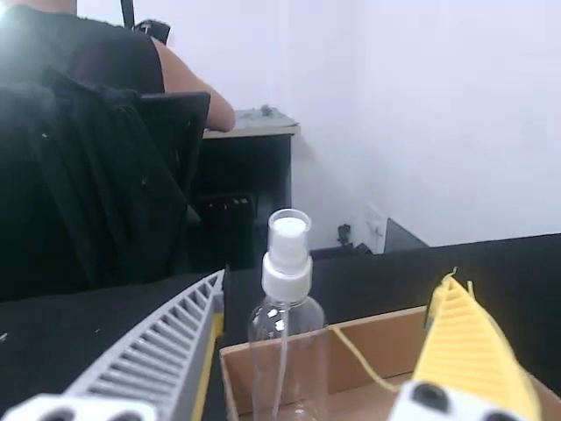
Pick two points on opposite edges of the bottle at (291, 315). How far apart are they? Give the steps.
True span ≈ 3.8 cm
Edges: (252, 315), (323, 315)
Apparent span = 323 - 252 = 71 px
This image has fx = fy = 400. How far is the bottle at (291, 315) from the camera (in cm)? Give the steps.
Depth = focal length × true span / apparent span = 400 × 3.8 / 71 = 21.4 cm
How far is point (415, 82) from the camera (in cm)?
108.6
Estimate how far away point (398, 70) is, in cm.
116.9
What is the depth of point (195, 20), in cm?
163.3
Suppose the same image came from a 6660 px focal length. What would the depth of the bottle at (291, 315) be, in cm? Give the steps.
Depth = focal length × true span / apparent span = 6660 × 3.8 / 71 = 356.5 cm
